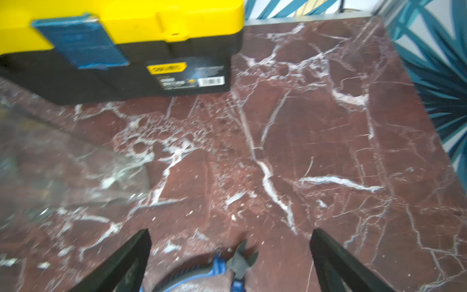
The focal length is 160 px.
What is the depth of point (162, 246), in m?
0.240
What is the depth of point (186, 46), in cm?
19.8
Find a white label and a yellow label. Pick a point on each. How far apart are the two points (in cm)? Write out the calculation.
White label: pixel (211, 81), depth: about 27.7 cm
Yellow label: pixel (174, 67), depth: about 24.1 cm
Difference in the image plane: about 5.2 cm
Depth difference = 27.7 - 24.1 = 3.6 cm
Distance = sqrt(difference in the image plane^2 + depth difference^2) = sqrt(5.2^2 + 3.6^2) = 6.3 cm
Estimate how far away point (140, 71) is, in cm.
24.1
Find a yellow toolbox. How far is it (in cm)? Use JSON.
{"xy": [86, 51], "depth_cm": 19.0}
